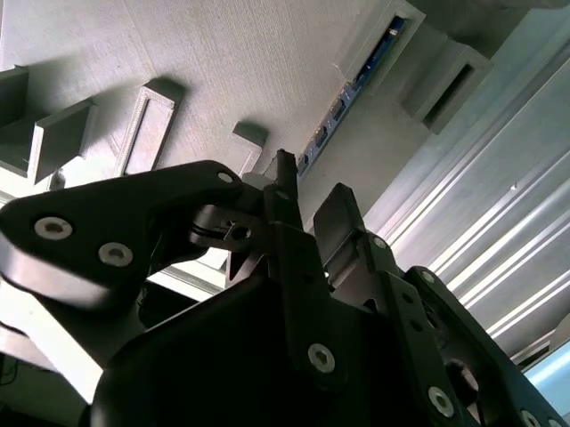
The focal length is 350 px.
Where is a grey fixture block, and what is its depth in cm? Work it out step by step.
Location: (158, 100)
Edge pixels: (129, 123), (167, 138)
Span in the image = √((167 - 129)² + (138 - 123)²) = 41 px
Physical span ≈ 1.9 cm
Depth = focal length × physical span / span in the image = 350 × 1.9 / 41 = 16.2 cm
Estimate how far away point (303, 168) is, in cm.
17.8
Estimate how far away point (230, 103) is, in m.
0.178
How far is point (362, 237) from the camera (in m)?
0.126
